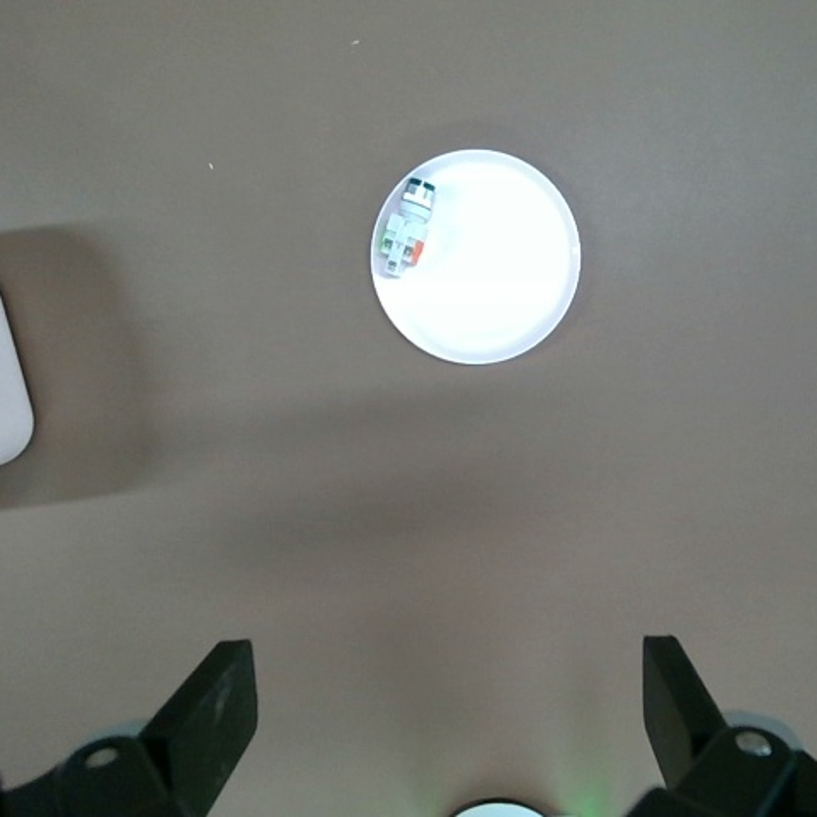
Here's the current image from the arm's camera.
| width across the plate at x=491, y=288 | 182 mm |
